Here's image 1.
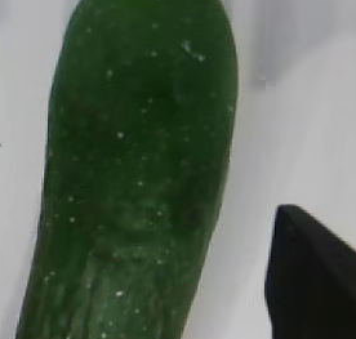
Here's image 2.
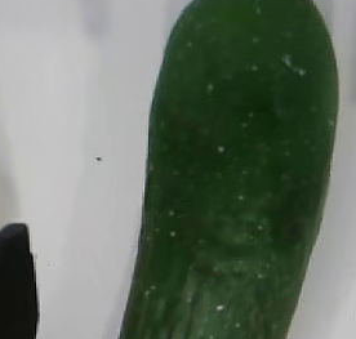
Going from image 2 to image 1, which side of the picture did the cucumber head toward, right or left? Left.
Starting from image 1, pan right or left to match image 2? Left.
